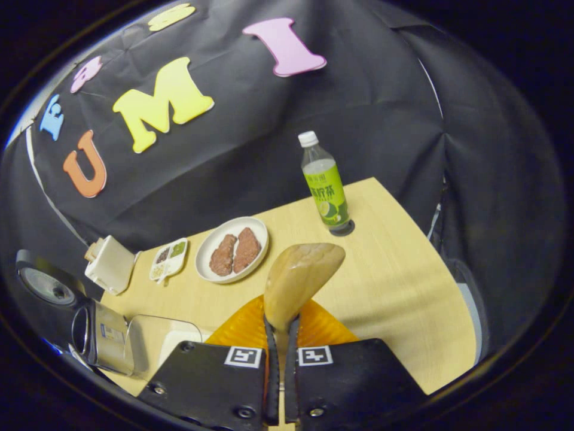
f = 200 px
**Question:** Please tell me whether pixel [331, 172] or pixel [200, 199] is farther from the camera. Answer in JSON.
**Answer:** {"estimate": "pixel [200, 199]"}

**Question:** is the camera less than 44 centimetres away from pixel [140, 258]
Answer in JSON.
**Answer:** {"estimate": false}

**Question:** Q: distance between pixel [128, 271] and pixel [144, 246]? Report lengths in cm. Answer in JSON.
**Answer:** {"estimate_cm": 23.3}

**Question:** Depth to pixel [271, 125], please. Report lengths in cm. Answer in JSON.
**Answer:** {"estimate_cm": 52.7}

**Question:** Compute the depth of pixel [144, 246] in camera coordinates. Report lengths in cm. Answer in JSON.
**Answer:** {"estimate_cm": 73.8}

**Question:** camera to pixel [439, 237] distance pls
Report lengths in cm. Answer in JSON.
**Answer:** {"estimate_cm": 78.0}

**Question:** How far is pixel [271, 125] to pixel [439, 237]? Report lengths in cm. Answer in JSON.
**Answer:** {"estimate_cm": 100.3}

